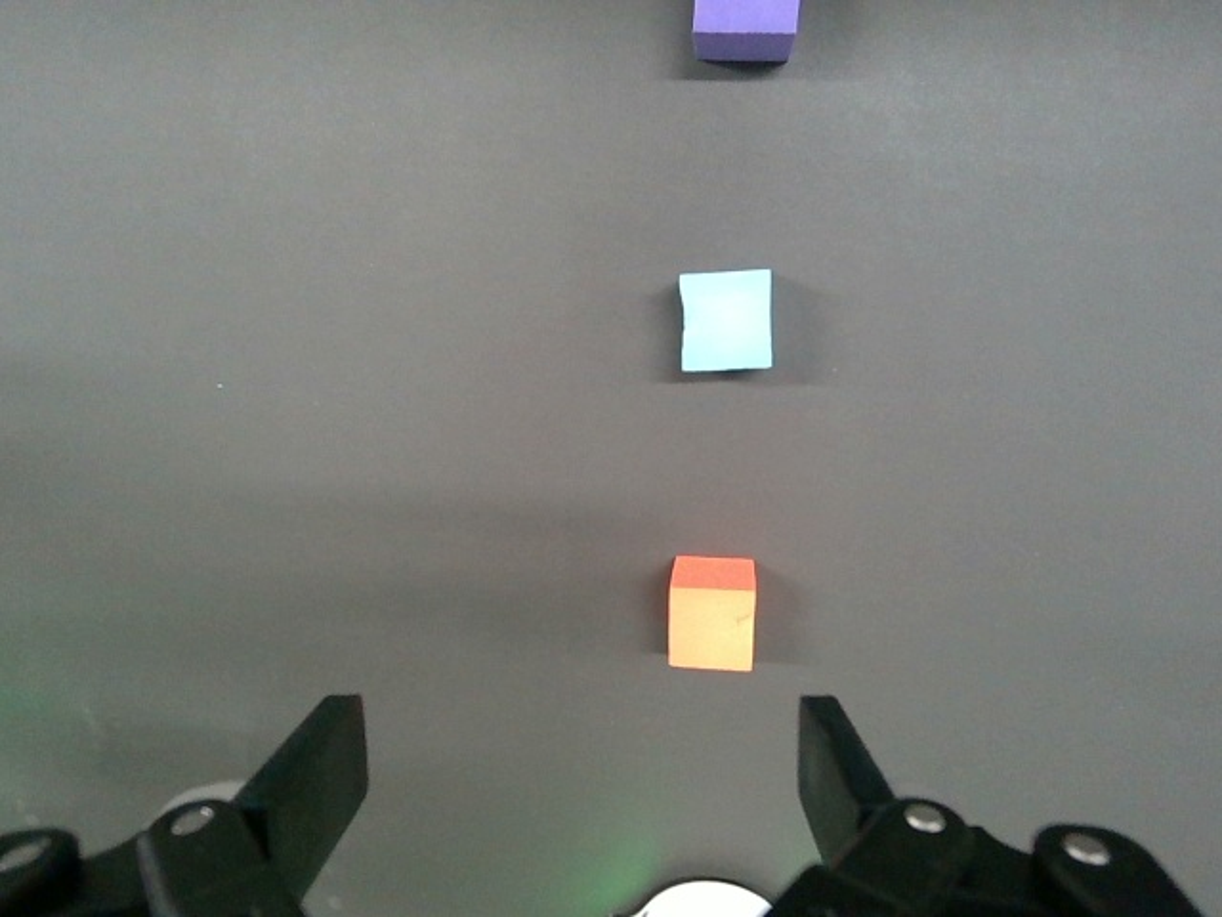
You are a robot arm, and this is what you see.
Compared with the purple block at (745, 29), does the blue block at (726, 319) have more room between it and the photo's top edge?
yes
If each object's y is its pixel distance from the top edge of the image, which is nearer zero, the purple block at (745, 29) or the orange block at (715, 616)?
the purple block
